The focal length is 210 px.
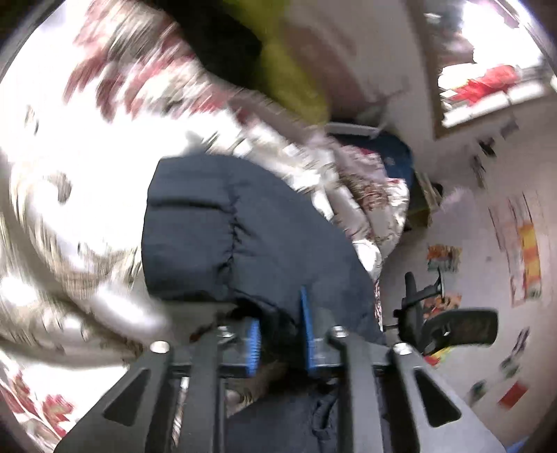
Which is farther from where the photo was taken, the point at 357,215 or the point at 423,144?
the point at 423,144

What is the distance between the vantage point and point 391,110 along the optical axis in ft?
2.077

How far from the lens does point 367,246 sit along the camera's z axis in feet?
1.648

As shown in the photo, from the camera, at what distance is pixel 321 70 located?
1.476 feet

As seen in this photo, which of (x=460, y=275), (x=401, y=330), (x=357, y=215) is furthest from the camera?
(x=460, y=275)

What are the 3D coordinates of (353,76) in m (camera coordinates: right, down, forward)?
(0.217, -0.467, 0.475)

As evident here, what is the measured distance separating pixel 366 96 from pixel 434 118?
438mm

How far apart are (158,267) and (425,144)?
1.280m

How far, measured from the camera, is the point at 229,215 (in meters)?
0.103

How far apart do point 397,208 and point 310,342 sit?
0.577 metres

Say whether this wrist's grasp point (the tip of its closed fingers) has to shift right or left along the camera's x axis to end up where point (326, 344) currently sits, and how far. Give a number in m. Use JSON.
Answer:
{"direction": "right", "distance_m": 0.018}

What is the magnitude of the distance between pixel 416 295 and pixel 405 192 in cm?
68.7

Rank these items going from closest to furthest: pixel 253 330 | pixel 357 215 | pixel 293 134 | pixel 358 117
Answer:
pixel 253 330 < pixel 293 134 < pixel 357 215 < pixel 358 117

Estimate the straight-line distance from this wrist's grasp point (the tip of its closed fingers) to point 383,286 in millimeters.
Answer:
2026

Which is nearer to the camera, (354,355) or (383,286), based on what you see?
(354,355)

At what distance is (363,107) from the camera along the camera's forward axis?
610 mm

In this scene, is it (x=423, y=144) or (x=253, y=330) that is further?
(x=423, y=144)

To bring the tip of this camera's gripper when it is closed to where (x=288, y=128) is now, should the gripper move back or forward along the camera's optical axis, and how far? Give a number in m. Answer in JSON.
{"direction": "forward", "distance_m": 0.184}

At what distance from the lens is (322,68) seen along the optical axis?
44.4 cm

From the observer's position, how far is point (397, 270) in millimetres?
1761

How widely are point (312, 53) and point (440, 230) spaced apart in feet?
5.876

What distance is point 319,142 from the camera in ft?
1.272

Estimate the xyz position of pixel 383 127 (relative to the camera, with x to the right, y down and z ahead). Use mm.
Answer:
(426, -440, 719)

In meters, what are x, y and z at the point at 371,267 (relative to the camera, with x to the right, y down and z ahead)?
(0.216, 0.076, 0.464)

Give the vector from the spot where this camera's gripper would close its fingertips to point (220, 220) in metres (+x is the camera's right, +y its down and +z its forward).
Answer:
(-0.028, -0.042, -0.030)

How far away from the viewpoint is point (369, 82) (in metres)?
0.498

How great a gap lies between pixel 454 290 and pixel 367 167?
5.690 ft
